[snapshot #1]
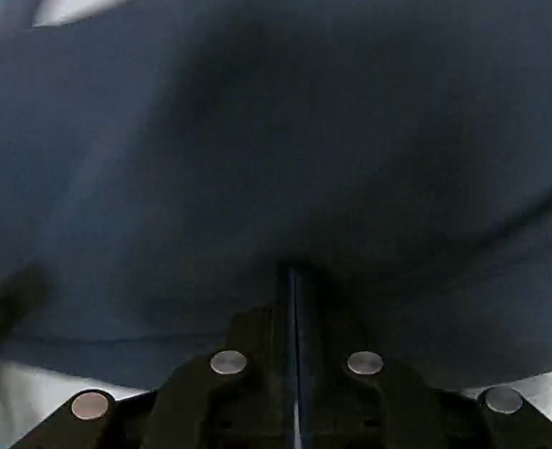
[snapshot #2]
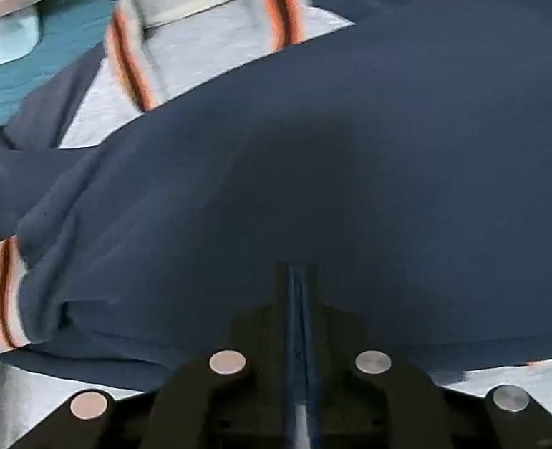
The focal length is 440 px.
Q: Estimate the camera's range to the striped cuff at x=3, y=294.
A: 267 millimetres
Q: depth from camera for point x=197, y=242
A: 220 millimetres
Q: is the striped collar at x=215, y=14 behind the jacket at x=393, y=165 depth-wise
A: yes
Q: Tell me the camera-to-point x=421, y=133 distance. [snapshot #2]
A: 190 millimetres
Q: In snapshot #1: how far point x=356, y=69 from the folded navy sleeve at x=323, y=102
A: 13 millimetres
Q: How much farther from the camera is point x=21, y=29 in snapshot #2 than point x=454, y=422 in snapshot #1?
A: 256 millimetres
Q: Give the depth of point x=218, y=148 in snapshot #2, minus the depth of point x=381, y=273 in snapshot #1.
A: 108 millimetres
